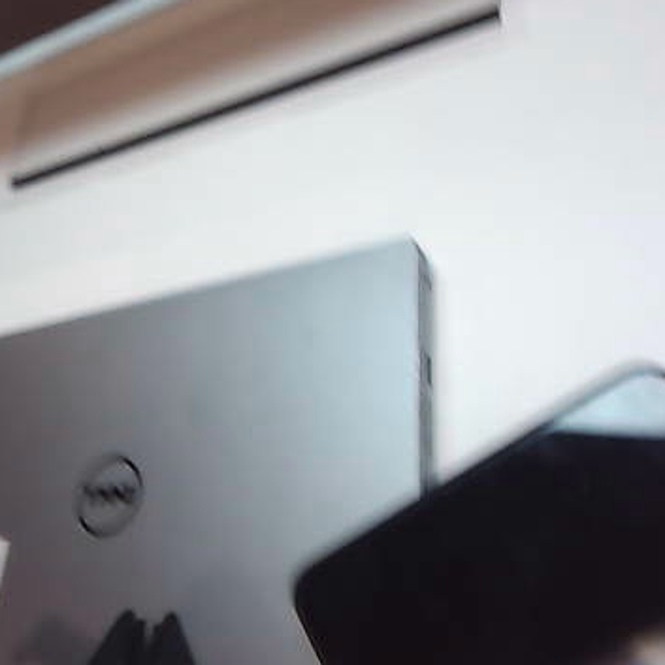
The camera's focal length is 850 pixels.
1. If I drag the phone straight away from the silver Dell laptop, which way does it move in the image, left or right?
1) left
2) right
2)
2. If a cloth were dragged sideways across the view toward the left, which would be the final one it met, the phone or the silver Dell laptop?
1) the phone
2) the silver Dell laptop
2)
